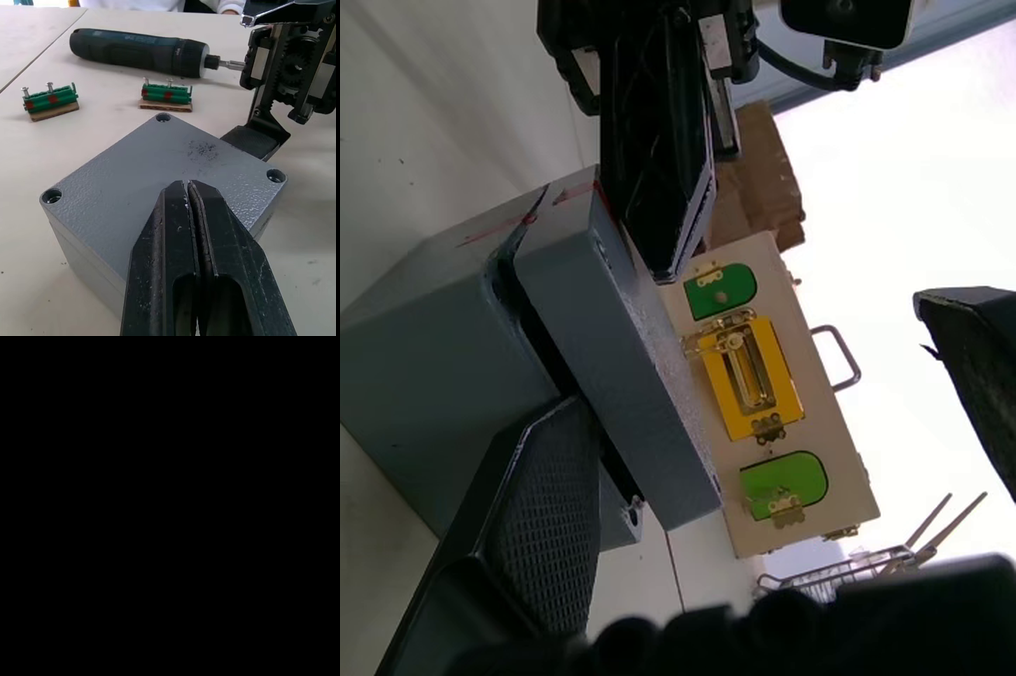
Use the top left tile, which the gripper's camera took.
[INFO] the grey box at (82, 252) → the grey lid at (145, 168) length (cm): 4.3
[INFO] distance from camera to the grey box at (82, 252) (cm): 10.4
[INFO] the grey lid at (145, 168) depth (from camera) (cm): 12.1
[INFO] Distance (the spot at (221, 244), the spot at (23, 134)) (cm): 21.7
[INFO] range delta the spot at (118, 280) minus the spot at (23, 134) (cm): -13.9
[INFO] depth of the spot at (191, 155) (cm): 12.9
